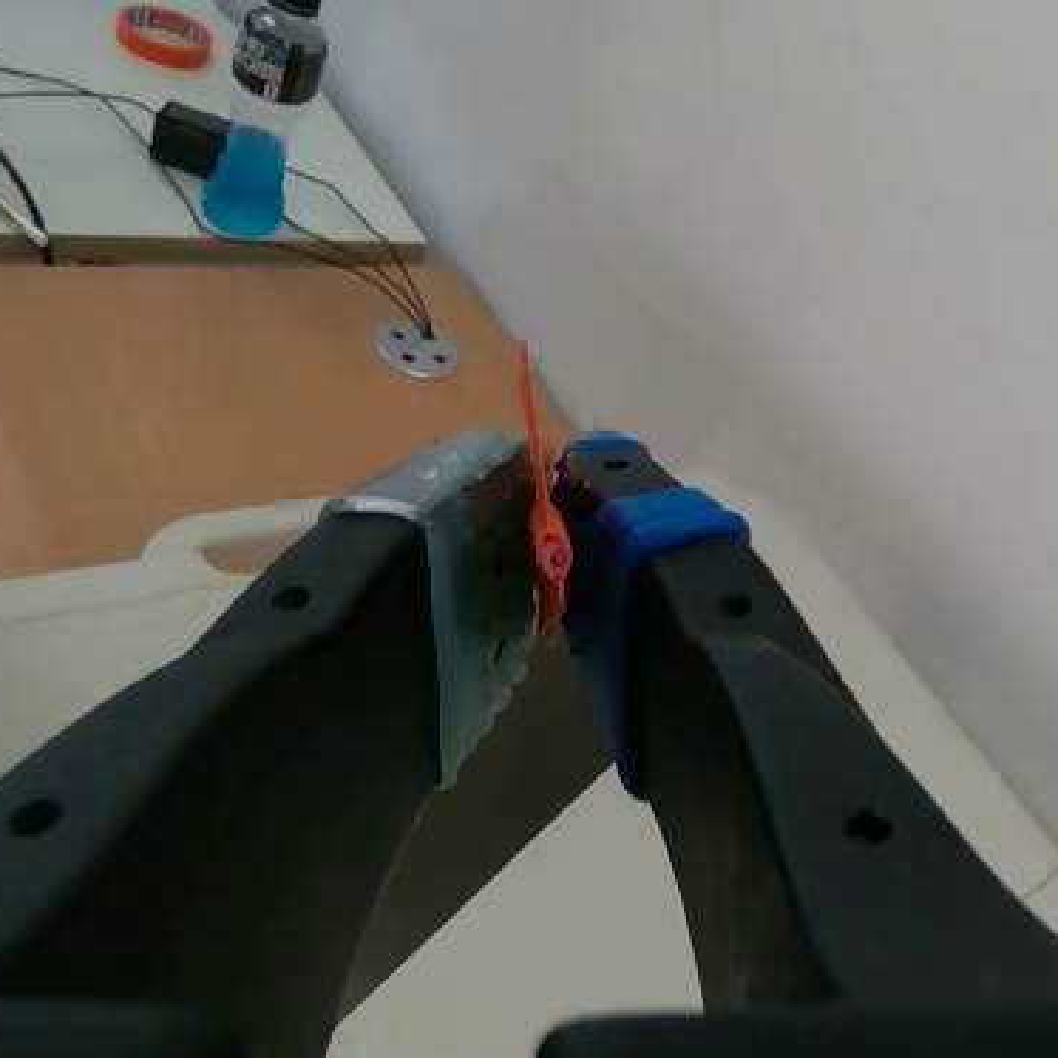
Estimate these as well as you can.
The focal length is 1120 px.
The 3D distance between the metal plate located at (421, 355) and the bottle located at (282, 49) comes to 27.2 centimeters.
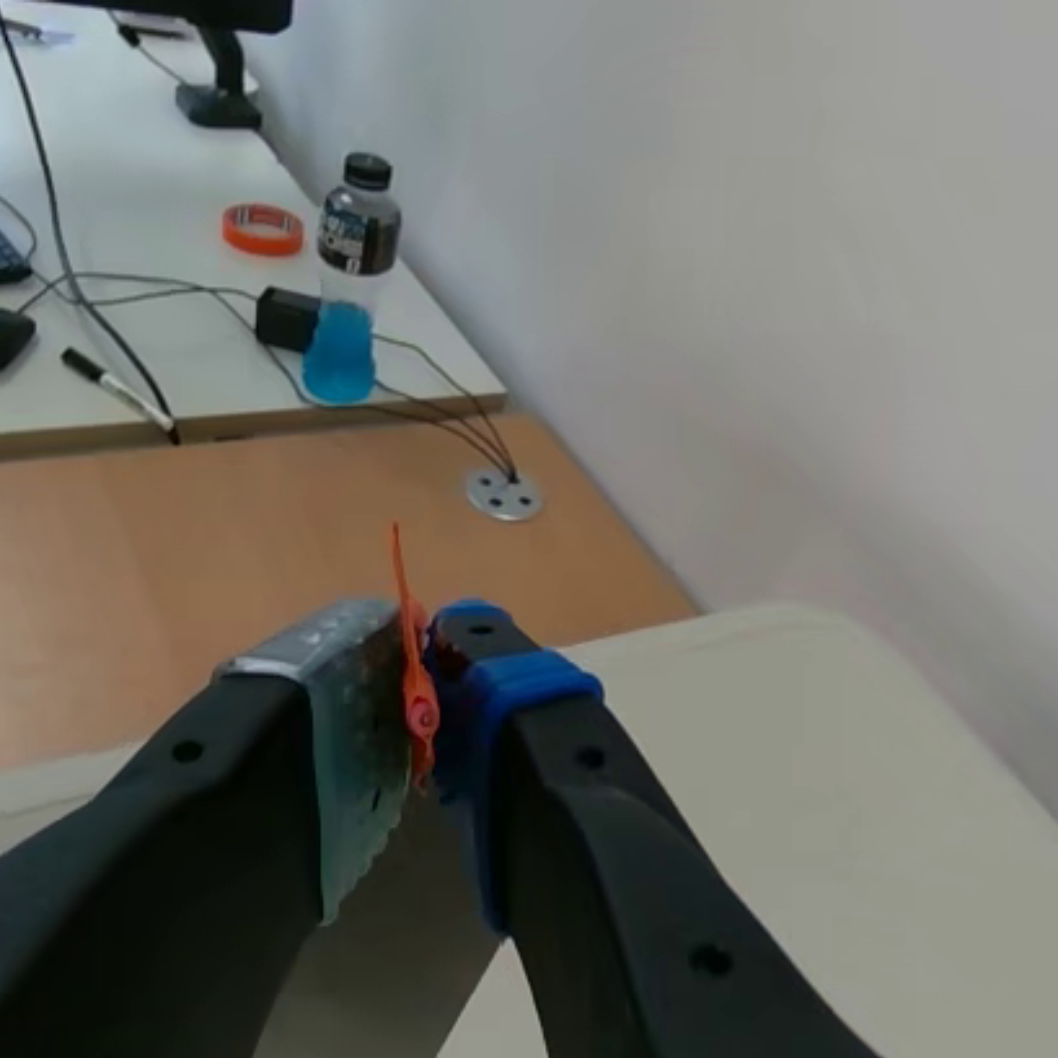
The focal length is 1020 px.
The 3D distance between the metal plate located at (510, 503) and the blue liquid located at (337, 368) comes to 20.7 centimeters.
